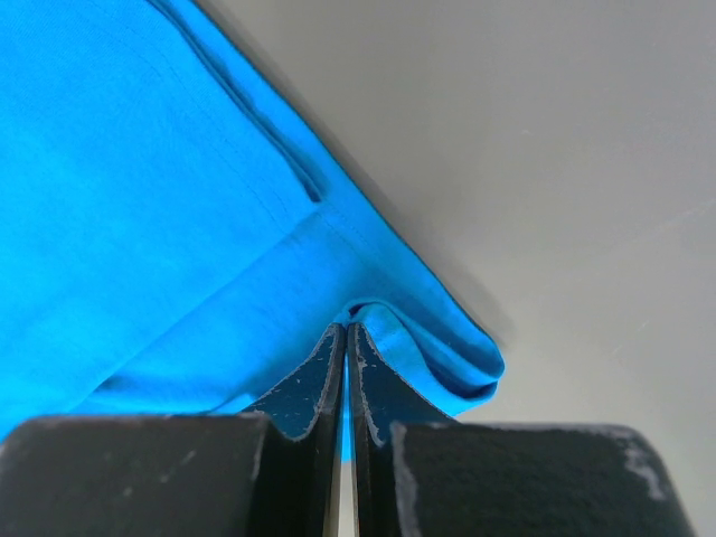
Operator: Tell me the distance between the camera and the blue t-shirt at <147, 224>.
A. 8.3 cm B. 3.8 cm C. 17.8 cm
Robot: C.
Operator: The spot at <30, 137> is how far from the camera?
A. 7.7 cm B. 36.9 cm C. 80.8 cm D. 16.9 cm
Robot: D.
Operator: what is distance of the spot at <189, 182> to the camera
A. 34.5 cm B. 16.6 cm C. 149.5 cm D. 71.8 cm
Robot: B.
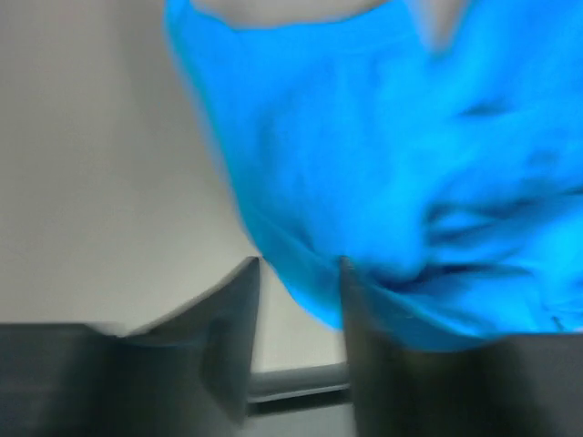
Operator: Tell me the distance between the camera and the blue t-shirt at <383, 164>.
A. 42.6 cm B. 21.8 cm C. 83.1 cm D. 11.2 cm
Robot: B.
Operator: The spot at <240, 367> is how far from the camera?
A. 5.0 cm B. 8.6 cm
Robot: B.
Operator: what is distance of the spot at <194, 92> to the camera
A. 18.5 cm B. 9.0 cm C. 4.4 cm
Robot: A.
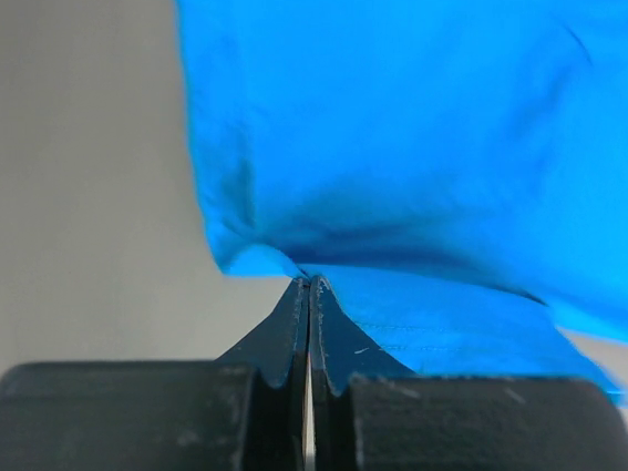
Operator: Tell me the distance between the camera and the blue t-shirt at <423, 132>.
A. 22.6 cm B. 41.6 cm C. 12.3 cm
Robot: A.
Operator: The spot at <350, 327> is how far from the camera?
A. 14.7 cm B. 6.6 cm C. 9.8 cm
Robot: C.
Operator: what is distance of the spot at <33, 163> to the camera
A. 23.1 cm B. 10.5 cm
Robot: A.
